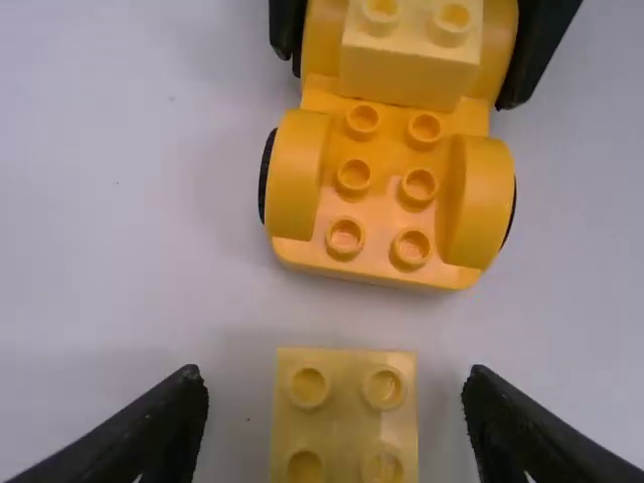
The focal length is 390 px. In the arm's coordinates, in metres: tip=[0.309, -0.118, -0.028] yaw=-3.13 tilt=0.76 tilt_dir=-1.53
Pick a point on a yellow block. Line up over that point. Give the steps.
Yellow block: pixel (345, 427)
Going straight down, the gripper lands at: (332, 387)
Offset right in the image: about 0.003 m
Offset up in the image: about -0.008 m
Image right, in the arm's axes = (cos(yaw), sin(yaw)) = (cos(-3.13), sin(-3.13)) = (-1.000, -0.012)
Image up, in the arm's axes = (-sin(yaw), cos(yaw)) = (0.012, -1.000)
Move = offset right * image right + offset up * image up = 0.003 * (-1.000, -0.012) + (-0.008) * (0.012, -1.000) = (-0.003, 0.008) m
Goal = tip + move = (0.309, -0.118) + (-0.003, 0.008) = (0.306, -0.110) m
Distance to move = sqrt((-0.003)^2 + 0.008^2) = 0.009 m
Lined up before moving (within 0.02 m)? 0.009 < 0.02, so yes
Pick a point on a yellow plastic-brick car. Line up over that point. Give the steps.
Yellow plastic-brick car: pixel (387, 183)
Going straight down, the gripper lands at: (332, 387)
Offset right in the image: about 0.015 m
Offset up in the image: about 0.049 m
Image right, in the arm's axes = (cos(yaw), sin(yaw)) = (cos(-3.13), sin(-3.13)) = (-1.000, -0.012)
Image up, in the arm's axes = (-sin(yaw), cos(yaw)) = (0.012, -1.000)
Move = offset right * image right + offset up * image up = 0.015 * (-1.000, -0.012) + 0.049 * (0.012, -1.000) = (-0.014, -0.049) m
Goal = tip + move = (0.309, -0.118) + (-0.014, -0.049) = (0.295, -0.167) m
Distance to move = sqrt((-0.014)^2 + (-0.049)^2) = 0.051 m
Lined up before moving (within 0.02 m)? 0.051 >= 0.02, so no
